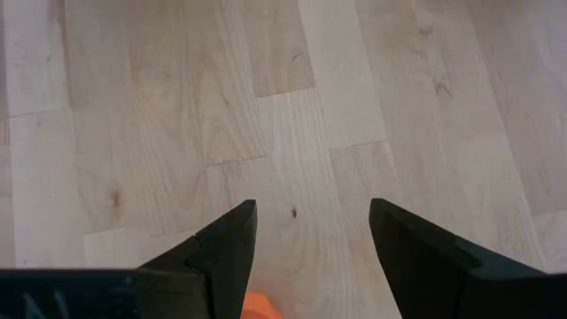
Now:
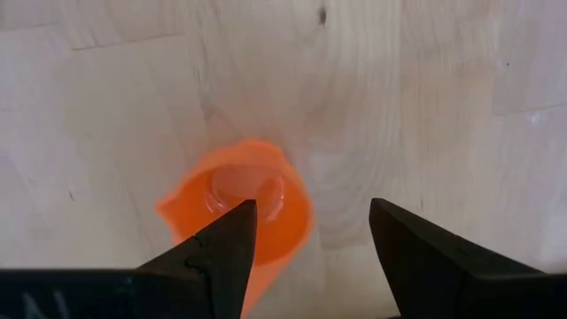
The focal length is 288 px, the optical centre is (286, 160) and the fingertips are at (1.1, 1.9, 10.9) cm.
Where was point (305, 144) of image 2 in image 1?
[290, 296]
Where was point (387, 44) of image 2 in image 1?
[336, 227]
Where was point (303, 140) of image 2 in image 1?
[288, 293]
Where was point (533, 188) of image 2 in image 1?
out of view
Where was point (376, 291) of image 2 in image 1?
out of view
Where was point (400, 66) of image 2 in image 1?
[347, 240]
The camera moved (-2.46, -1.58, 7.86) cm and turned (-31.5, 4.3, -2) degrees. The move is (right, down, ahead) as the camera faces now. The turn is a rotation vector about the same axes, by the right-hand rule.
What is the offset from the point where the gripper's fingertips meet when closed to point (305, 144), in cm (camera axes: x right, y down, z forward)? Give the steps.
In image 1: (290, 296)
Lens distortion: small
With the camera's turn undone = (290, 296) rotated by (31.5, -4.3, 2) degrees = (267, 128)
Parallax in x = 267 - 305 = -38 px
Pixels from centre = 267 - 286 = -19 px
Depth = (focal length × move right - pixels from centre × move ahead) / parallax = (288 × (-2.46) - (-19) × 7.86) / (-38) = (-708.48 - (-149.34)) / (-38) = -559.14 / (-38) = 14.7 cm
Right of the camera = (x - centre x) × depth / focal length = (305 - 286) × 14.7 / 288 = 1.0 cm
Down from the camera = (y - centre y) × depth / focal length = (144 - 160) × 14.7 / 288 = -0.8 cm
From the fingertips = (right, down, depth) - fingertips = (1.0, -0.8, 14.7) - (1.1, 1.9, 10.9) = (-0.1, -2.7, 3.8) cm
Would closing now pinch that exact spot? no
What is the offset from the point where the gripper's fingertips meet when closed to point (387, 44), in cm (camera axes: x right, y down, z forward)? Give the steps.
In image 1: (336, 227)
Lens distortion: small
With the camera's turn undone = (336, 227) rotated by (31.5, -4.3, 2) degrees = (315, 66)
Parallax in x = 315 - 387 = -72 px
Pixels from centre = 315 - 286 = 29 px
Depth = (focal length × move right - pixels from centre × move ahead) / parallax = (288 × (-2.46) - 29 × 7.86) / (-72) = (-708.48 - 227.94) / (-72) = -936.42 / (-72) = 13.0 cm
Right of the camera = (x - centre x) × depth / focal length = (387 - 286) × 13.0 / 288 = 4.6 cm
Down from the camera = (y - centre y) × depth / focal length = (44 - 160) × 13.0 / 288 = -5.2 cm
From the fingertips = (right, down, depth) - fingertips = (4.6, -5.2, 13.0) - (1.1, 1.9, 10.9) = (3.5, -7.1, 2.1) cm
Would closing now pinch that exact spot? no
